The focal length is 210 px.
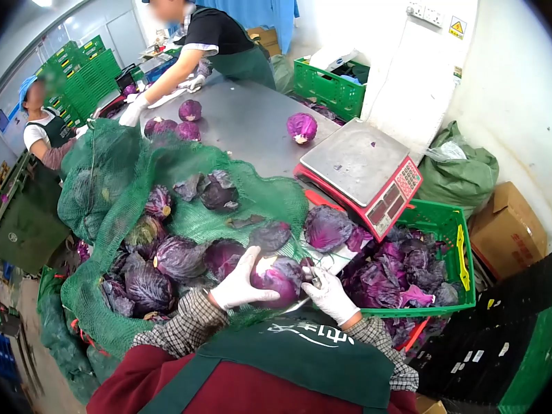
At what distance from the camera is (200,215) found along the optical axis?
617 mm

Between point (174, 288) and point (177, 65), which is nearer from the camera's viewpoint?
point (174, 288)

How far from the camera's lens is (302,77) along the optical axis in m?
1.34

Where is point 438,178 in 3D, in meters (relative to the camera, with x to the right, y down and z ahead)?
(0.951, -0.171, 0.962)

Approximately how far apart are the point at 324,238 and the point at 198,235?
35.5 centimetres

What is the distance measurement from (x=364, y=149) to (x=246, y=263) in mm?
453

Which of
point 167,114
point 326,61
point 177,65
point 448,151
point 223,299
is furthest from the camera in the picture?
point 326,61

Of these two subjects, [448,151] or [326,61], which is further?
[326,61]

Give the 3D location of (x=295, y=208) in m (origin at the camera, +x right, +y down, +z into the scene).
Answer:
(0.051, 0.003, 0.554)

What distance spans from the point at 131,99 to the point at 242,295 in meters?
1.60

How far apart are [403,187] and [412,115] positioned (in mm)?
712

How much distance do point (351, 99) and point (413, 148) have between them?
49.6 centimetres

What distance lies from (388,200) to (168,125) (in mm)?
853

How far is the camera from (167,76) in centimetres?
62.0

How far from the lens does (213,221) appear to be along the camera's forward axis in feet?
1.98

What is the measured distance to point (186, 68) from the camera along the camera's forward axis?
0.64 m

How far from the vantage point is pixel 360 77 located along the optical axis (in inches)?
50.48

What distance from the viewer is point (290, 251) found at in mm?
532

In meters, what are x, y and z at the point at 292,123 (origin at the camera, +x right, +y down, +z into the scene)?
(0.055, -0.279, 0.669)

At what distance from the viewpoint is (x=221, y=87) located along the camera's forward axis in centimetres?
105.3

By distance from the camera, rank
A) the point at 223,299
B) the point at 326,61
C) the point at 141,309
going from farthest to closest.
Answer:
the point at 326,61 → the point at 141,309 → the point at 223,299

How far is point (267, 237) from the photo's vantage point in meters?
0.55
